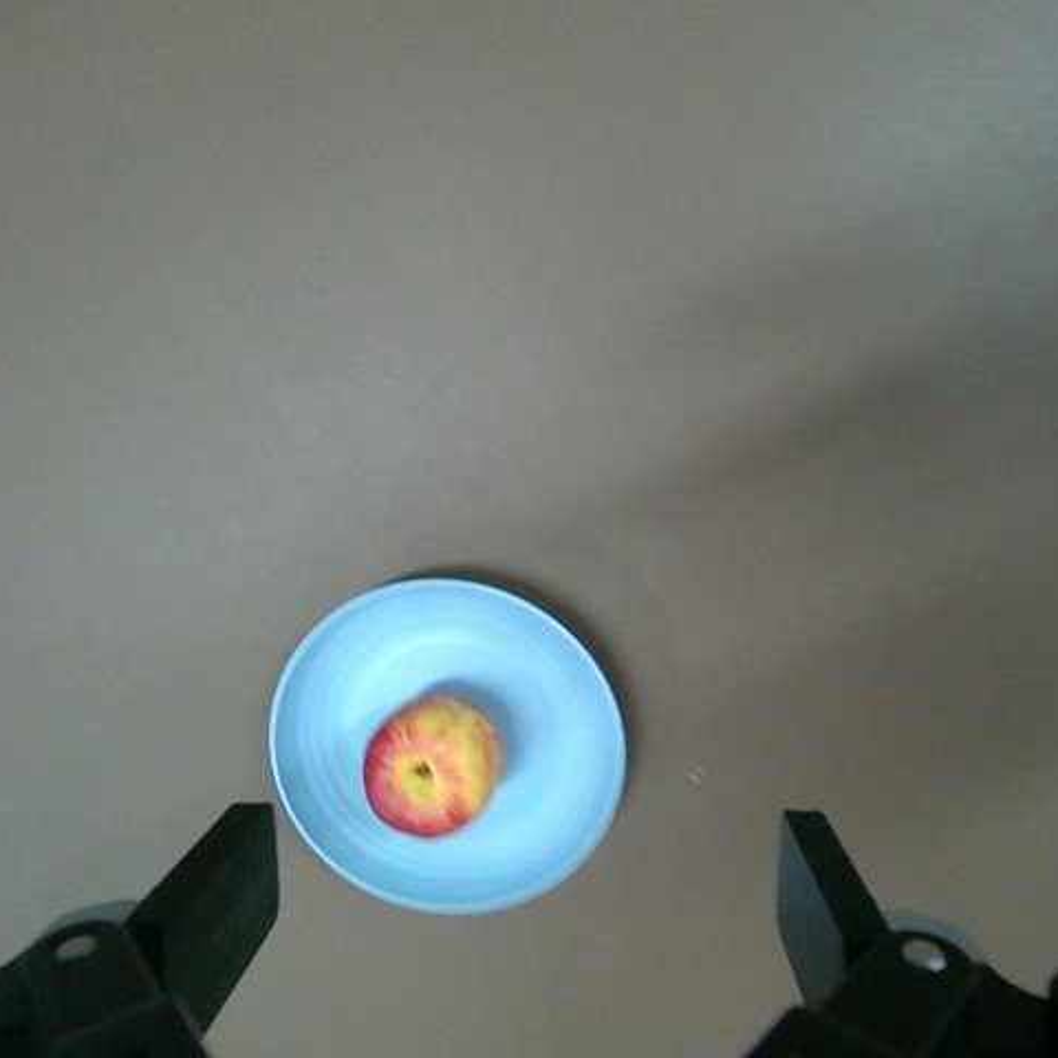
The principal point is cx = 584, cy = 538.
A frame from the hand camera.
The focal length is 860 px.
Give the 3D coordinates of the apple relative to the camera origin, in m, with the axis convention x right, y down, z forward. -0.078, 0.117, 0.439
